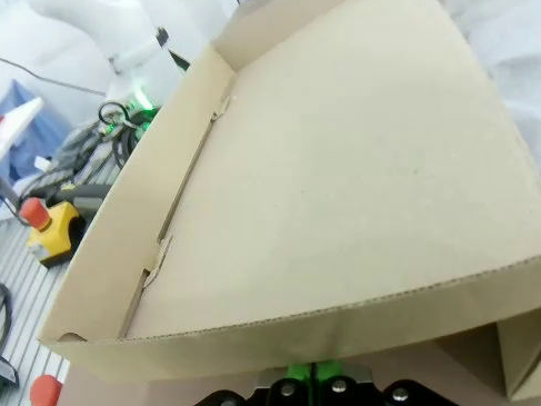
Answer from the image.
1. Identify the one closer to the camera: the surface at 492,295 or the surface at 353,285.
the surface at 492,295
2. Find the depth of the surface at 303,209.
~172 millimeters
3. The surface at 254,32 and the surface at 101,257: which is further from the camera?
the surface at 254,32
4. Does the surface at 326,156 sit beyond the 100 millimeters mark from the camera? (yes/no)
yes
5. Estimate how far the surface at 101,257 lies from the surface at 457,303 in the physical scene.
~178 millimeters
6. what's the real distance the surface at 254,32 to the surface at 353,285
~321 millimeters
